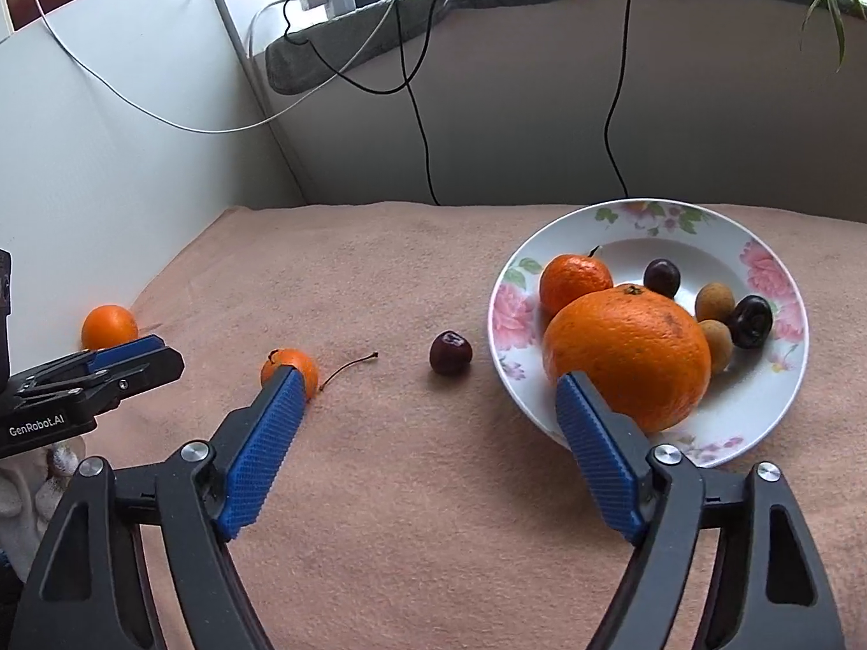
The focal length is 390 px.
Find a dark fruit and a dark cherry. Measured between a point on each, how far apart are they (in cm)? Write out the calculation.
Dark fruit: pixel (751, 320), depth ≈ 14.1 cm
Dark cherry: pixel (450, 353), depth ≈ 21.2 cm
Offset across the image ≈ 14.6 cm
Depth offset = 21.2 - 14.1 = 7.1 cm
Distance = √(offset across the image² + depth offset²) = √(14.6² + 7.1²) = 16.2 cm
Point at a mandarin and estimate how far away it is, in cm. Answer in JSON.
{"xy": [574, 282], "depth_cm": 18.5}
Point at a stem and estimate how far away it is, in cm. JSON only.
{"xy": [343, 367], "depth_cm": 24.4}
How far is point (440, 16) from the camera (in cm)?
35.5
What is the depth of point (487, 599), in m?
0.117
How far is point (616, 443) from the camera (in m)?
0.074
